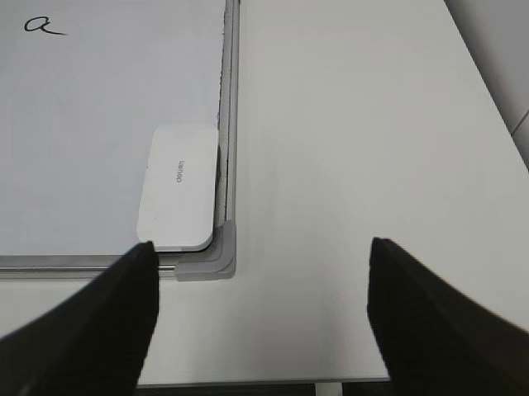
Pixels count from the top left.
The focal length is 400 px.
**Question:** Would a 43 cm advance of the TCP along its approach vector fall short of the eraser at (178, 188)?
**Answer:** No.

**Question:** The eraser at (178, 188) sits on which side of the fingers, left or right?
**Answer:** Pretty sure it's left.

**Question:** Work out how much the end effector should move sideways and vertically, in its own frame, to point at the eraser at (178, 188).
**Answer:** The gripper should go 6.7 cm left and 7.2 cm down.

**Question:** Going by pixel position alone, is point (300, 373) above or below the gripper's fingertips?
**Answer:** Point (300, 373) appears below the gripper's fingertips in the camera image.

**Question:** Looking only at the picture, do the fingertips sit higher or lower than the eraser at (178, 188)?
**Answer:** In the picture, the fingertips appear lower than the eraser at (178, 188).

